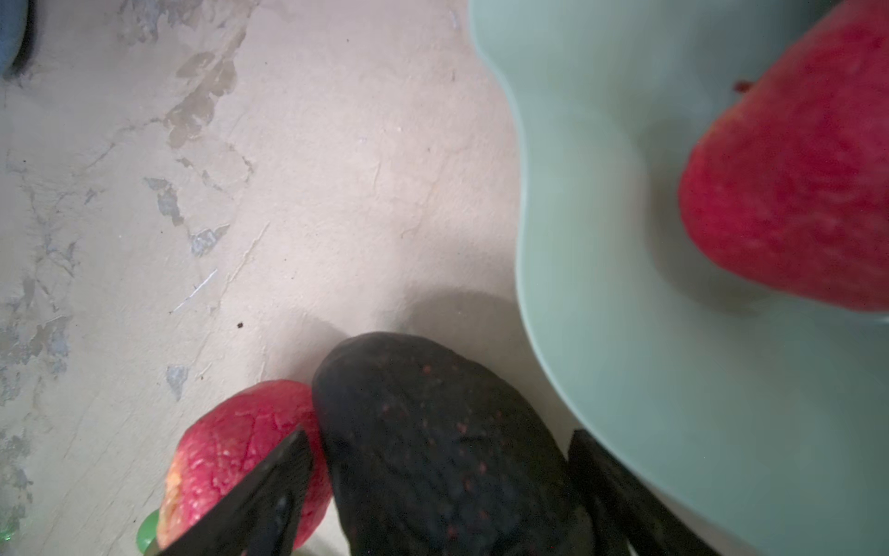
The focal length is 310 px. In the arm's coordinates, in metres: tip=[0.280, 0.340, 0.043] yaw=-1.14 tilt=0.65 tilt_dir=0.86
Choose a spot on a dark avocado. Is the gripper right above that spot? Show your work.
Dark avocado: at (449, 466)
Where the gripper would land: (436, 452)
Offset right in the picture: about 0.012 m
Offset up in the picture: about 0.009 m, after correcting for the viewing angle (in raw pixels, the point is below the landing spot)
Picture right, in the arm's axes = (cos(yaw), sin(yaw)) = (cos(-1.14), sin(-1.14)) = (0.418, -0.909)
Picture up, in the arm's axes = (-sin(yaw), cos(yaw)) = (0.909, 0.418)
Move = offset right * picture right + offset up * picture up = 0.012 * (0.418, -0.909) + 0.009 * (0.909, 0.418) = (0.013, -0.007) m
New position = tip + move = (0.280, 0.340) + (0.013, -0.007) = (0.293, 0.333) m
Length of the move = sqrt(0.013^2 + (-0.007)^2) = 0.015 m
Lined up (within 0.02 m)? 0.015 < 0.02, so yes
